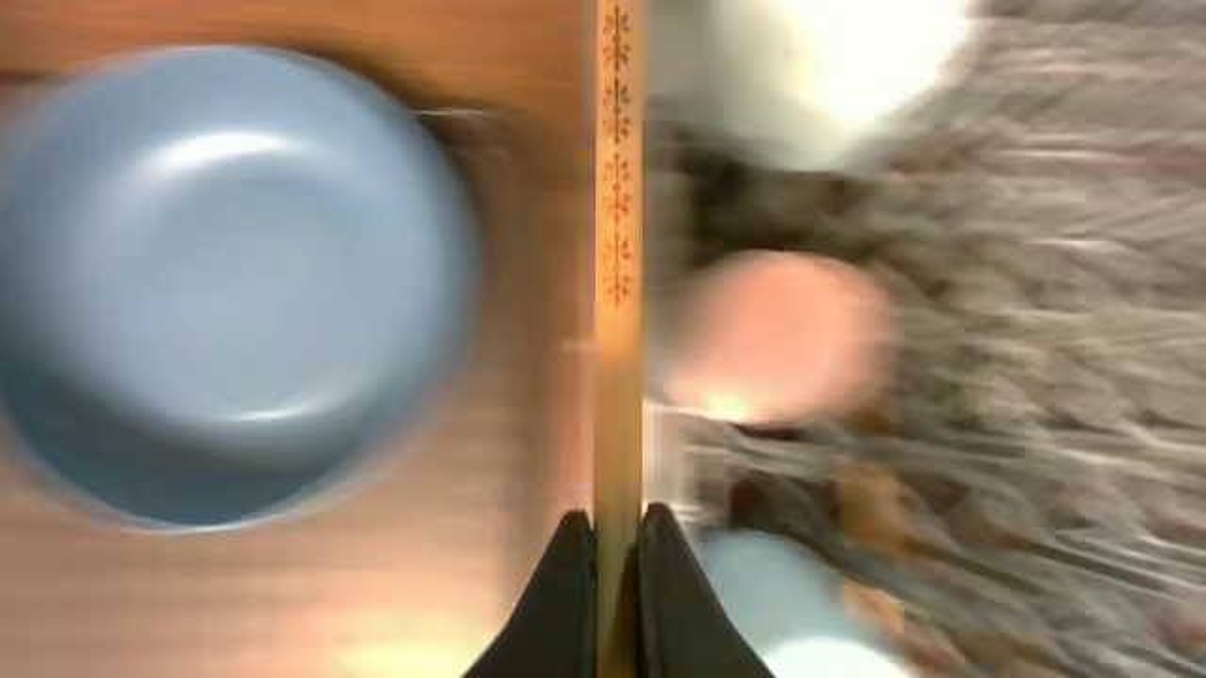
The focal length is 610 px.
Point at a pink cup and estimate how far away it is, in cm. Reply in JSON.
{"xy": [773, 339], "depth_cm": 21.2}
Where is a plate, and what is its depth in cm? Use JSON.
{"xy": [227, 281], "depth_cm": 29.3}
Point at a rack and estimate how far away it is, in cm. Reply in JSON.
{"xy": [1058, 281], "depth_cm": 31.8}
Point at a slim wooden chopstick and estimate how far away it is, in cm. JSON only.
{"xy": [617, 281], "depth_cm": 8.8}
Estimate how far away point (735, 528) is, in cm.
29.0
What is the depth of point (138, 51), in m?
0.305
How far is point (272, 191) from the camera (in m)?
0.299
